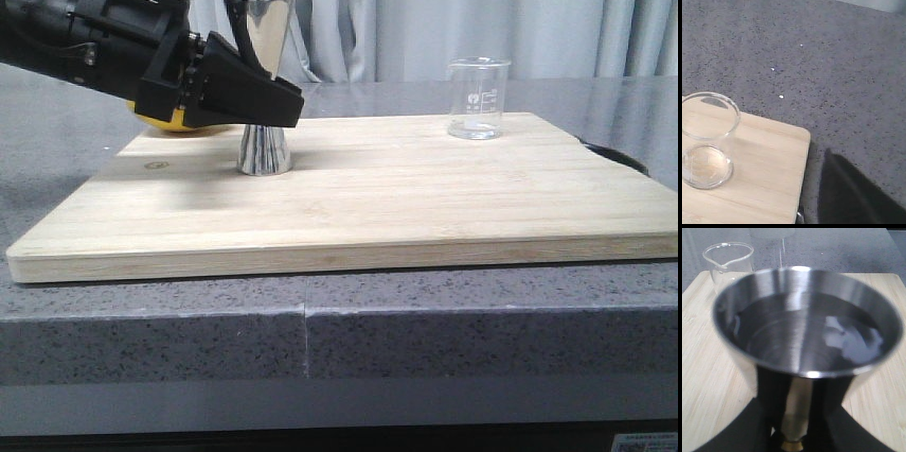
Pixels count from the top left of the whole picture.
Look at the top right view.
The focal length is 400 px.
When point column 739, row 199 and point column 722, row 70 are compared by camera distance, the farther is point column 722, row 70.
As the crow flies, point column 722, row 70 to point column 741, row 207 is 19 centimetres.
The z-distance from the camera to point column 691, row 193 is 31 centimetres.
